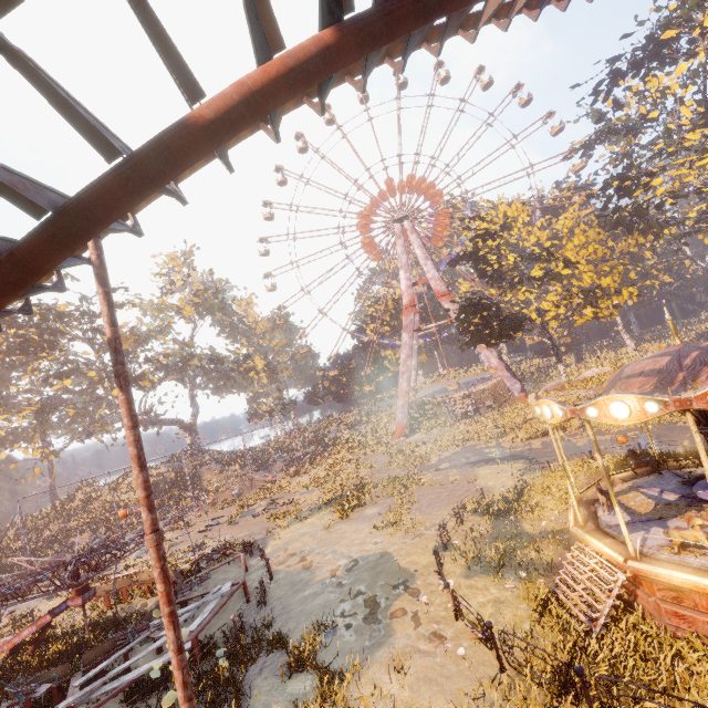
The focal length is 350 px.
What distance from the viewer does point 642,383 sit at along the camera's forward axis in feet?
29.0

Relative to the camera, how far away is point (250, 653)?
1048cm

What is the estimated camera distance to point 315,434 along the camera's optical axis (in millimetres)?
68375

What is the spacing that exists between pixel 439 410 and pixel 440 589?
34.1 meters

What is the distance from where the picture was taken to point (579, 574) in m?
9.09

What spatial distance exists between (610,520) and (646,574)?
2.71m

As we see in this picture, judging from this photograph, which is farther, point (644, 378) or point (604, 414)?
point (644, 378)

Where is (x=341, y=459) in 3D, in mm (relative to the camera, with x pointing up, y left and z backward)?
(-11275, 1358, -37781)

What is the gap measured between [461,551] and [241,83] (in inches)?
586

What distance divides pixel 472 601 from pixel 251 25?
13.3 m

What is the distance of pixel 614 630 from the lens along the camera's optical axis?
8203 millimetres

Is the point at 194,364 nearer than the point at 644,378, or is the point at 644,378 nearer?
the point at 644,378

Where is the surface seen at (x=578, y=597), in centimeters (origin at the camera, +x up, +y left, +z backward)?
(-605, -556, -878)

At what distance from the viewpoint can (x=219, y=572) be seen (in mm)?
17500

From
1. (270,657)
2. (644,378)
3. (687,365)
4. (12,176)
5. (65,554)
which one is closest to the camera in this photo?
(12,176)

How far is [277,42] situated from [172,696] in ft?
42.1

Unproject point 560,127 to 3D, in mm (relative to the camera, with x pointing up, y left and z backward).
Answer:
(27200, -24806, -42562)

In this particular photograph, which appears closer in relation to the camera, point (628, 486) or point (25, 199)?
point (25, 199)

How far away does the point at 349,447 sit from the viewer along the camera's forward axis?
40.4 meters

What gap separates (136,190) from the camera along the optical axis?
3.29 m

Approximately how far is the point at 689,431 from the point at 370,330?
1762 inches

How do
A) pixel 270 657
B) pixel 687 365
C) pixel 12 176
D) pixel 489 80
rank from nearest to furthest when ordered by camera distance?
pixel 12 176 → pixel 687 365 → pixel 270 657 → pixel 489 80

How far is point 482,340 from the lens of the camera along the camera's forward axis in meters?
29.5
